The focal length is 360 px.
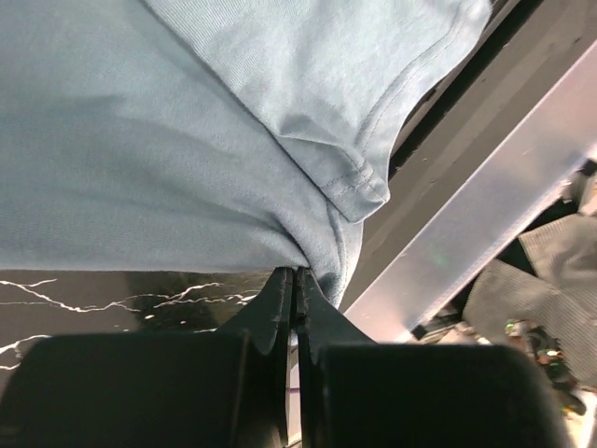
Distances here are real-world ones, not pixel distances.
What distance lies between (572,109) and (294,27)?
0.417m

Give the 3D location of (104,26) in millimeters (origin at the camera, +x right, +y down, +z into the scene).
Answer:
(-59, -61, 109)

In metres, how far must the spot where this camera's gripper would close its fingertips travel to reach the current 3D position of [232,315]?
0.150

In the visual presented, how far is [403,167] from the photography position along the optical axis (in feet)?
0.914

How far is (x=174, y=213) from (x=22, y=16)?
6.9 cm

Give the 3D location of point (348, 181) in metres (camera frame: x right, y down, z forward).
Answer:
(0.022, -0.021, 0.163)

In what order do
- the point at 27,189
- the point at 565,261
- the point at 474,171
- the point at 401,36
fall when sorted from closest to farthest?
the point at 27,189
the point at 401,36
the point at 474,171
the point at 565,261

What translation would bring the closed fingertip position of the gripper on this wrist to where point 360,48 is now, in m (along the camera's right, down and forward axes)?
(0.028, -0.095, 0.004)

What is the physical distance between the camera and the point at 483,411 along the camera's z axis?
0.030 m

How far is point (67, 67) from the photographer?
109 mm

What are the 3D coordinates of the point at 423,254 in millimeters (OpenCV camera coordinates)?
(150, 33, 442)

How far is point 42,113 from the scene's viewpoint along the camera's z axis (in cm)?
11.3

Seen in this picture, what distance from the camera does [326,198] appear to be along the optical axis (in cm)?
16.5

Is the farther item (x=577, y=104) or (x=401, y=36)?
(x=577, y=104)

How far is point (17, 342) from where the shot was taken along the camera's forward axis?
17.9cm

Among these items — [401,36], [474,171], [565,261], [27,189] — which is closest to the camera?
[27,189]

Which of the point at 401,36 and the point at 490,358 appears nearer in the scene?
the point at 490,358

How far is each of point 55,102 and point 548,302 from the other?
3.240 feet

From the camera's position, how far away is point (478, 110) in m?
0.285

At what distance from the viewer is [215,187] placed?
134 mm

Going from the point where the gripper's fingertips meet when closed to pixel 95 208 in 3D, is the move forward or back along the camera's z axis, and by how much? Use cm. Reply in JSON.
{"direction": "back", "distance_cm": 2.7}

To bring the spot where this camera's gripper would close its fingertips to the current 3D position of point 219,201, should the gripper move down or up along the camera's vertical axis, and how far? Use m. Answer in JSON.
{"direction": "up", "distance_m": 0.029}

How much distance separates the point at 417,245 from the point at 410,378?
40.0cm

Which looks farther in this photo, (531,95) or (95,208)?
(531,95)

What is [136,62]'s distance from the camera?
118 mm

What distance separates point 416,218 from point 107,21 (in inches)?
12.11

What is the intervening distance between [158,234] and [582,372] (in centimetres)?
94.5
